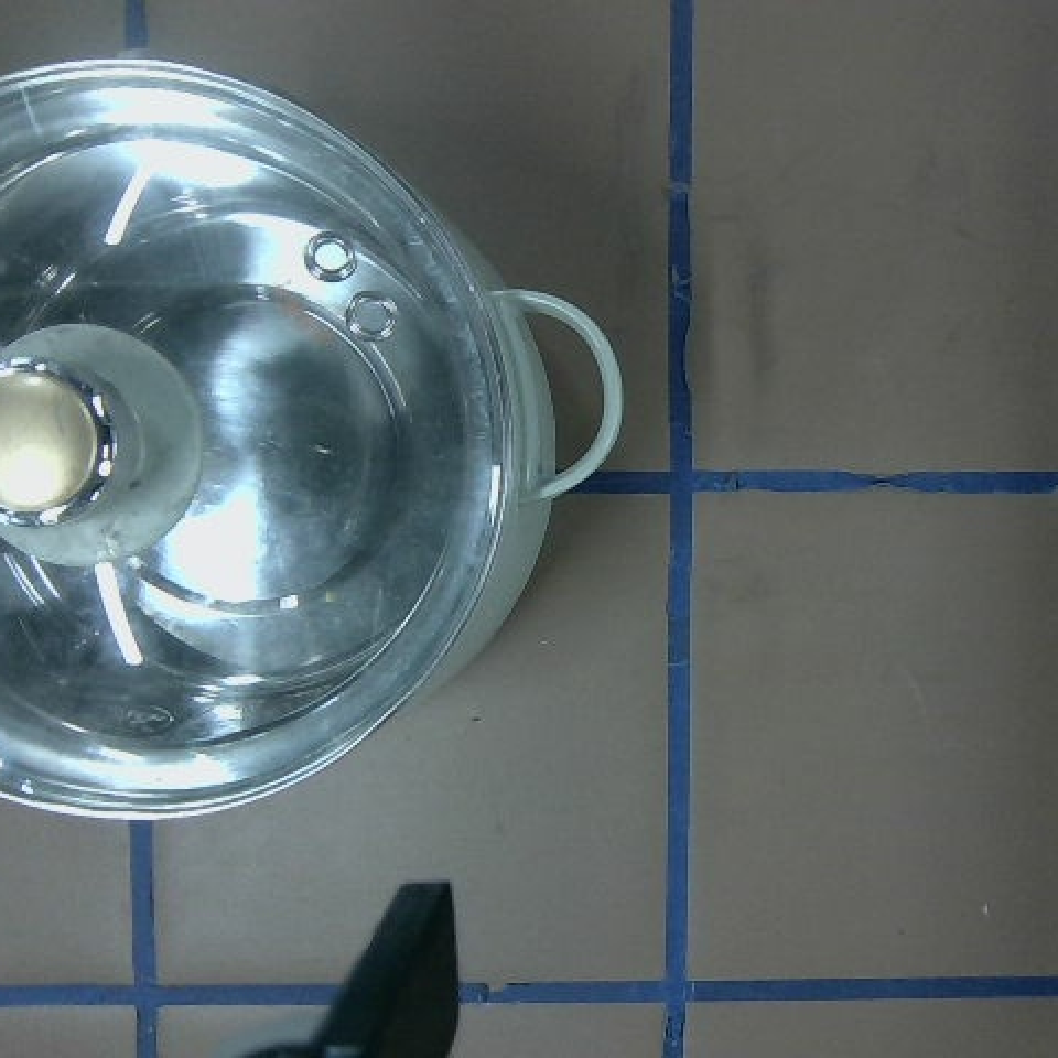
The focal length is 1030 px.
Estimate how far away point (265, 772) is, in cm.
33.8
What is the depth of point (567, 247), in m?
0.46
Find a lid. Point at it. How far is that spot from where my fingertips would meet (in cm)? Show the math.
Where the fingertips would meet: at (758, 898), depth ≈ 16.0 cm
Lid: at (241, 386), depth ≈ 40.5 cm
Forward = object depth - fingertip depth = 40.5 - 16.0 = 24.5 cm
Right of the fingertips ≈ -18.7 cm
Down from the fingertips ≈ -11.4 cm
Total distance = √(forward² + right² + down²) = √(24.5² + (-18.7)² + (-11.4)²) = 32.9 cm
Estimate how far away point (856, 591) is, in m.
0.47
